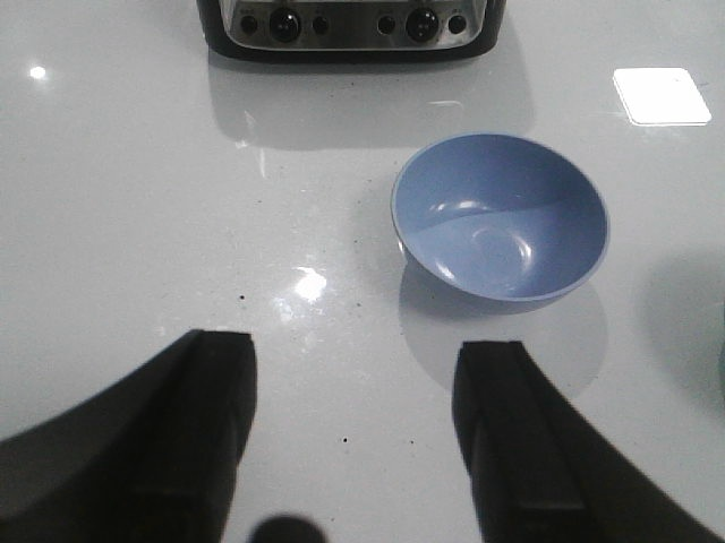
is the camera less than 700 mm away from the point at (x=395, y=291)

yes

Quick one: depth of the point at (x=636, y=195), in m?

0.429 m

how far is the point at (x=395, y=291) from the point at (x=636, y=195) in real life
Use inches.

8.1 in

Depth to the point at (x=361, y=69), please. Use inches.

20.1 in

